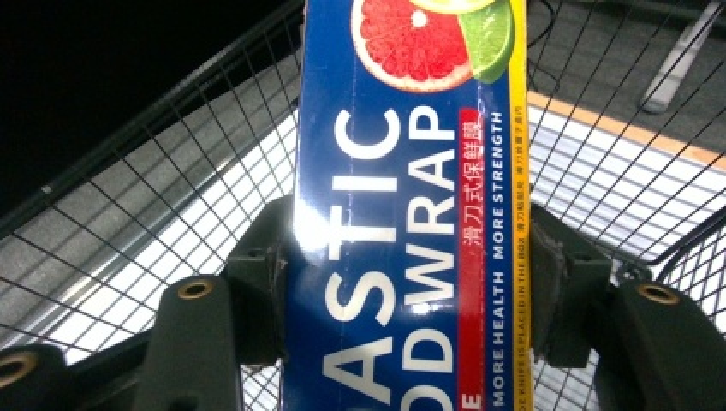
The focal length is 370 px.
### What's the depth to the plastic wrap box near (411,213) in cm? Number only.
7

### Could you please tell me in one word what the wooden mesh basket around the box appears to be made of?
Metal

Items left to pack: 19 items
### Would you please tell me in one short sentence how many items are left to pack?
There are 19 items left to pack.

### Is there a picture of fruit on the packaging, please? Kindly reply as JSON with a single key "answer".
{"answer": "yes"}

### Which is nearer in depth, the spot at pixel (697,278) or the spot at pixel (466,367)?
spot at pixel (466,367)

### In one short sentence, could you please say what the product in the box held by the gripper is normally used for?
It is normally used to cover or wrap food to keep it fresh.

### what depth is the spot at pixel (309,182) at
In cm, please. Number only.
7

